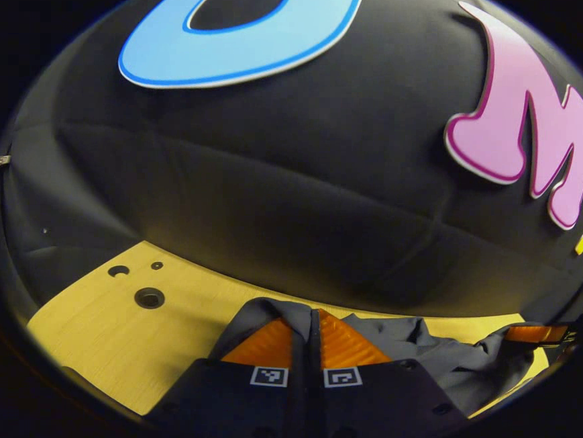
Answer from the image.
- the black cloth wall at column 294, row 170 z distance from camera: 0.194 m.
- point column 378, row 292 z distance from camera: 0.282 m.
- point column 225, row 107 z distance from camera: 0.169 m.
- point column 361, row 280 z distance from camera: 0.271 m.
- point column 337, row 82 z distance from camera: 0.139 m.
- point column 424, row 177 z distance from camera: 0.168 m.
